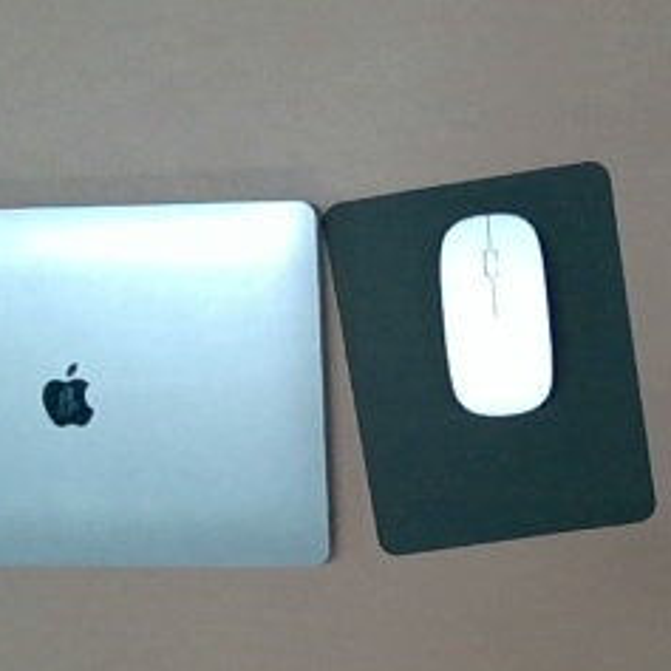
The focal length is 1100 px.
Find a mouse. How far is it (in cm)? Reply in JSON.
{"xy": [496, 284], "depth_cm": 60.7}
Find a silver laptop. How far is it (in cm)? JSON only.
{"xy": [60, 383], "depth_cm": 63.6}
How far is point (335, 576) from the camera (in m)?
0.653
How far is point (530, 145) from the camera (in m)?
0.617
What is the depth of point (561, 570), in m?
0.647
